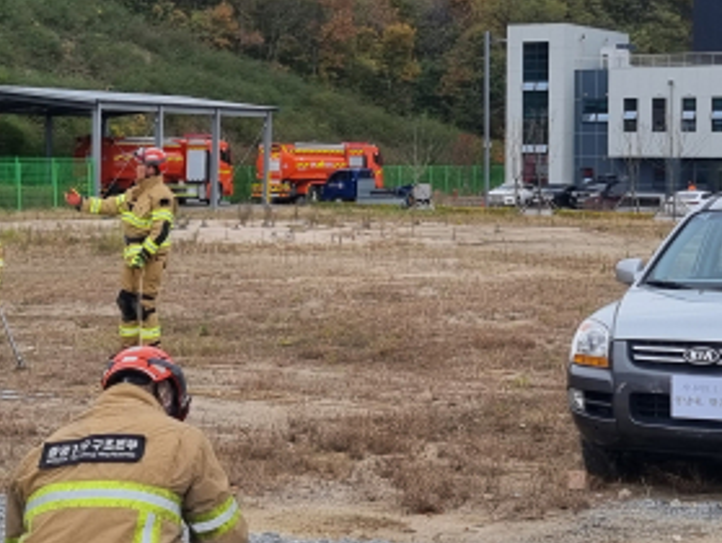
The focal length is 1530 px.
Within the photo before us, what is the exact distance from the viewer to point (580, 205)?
62365 millimetres

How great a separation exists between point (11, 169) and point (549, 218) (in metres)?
17.7

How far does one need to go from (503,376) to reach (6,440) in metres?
5.00

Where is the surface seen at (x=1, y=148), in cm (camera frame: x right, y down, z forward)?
(-1456, -502, 6274)

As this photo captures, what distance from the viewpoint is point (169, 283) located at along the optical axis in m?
24.2

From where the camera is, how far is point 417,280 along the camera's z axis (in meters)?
25.0

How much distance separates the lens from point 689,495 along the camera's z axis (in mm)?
8752

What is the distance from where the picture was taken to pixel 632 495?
8.77 metres

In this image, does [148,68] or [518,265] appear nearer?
[518,265]

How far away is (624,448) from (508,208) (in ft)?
169

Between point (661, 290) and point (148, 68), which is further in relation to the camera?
point (148, 68)

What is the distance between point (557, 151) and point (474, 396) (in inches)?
2641

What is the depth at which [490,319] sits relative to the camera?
62.1 ft

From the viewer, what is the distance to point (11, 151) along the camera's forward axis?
63.1 metres

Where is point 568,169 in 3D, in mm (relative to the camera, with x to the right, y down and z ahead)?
(10784, -5314, 79036)

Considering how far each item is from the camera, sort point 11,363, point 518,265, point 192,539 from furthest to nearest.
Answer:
point 518,265, point 11,363, point 192,539

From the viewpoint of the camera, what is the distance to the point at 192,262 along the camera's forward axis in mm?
28275

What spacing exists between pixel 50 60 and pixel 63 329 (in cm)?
5849

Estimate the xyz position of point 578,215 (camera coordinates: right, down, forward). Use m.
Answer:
(7.71, -1.97, 53.89)

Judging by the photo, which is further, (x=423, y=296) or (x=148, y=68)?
(x=148, y=68)

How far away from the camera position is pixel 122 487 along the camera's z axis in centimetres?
449

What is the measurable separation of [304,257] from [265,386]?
16520 millimetres

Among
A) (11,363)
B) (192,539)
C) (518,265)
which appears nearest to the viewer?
(192,539)
